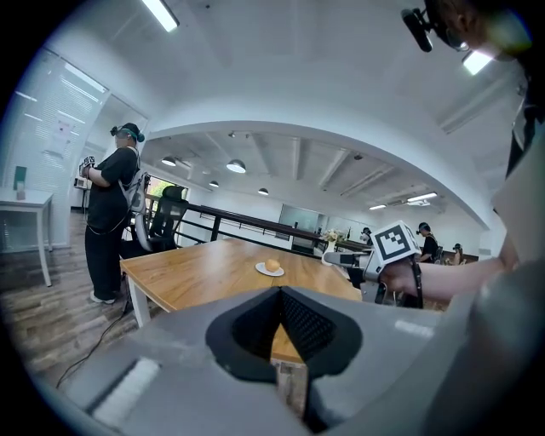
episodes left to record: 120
[request] From this vantage point, how far off is the food at x=272, y=266?
[reply] I'd say 62.4 centimeters.
[request] If I'm looking through this camera, how far away is pixel x=195, y=300?
[reply] It's roughly 30.3 centimeters from the lens.
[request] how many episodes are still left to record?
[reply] 120 episodes
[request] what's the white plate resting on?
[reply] the table
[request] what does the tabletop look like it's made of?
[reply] wood
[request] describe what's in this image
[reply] A fisheye view past a dark gripper shows a bright open room with a table holding a small plate of food, a person in black standing at left, and someone's arm with a marker-tagged device at right.
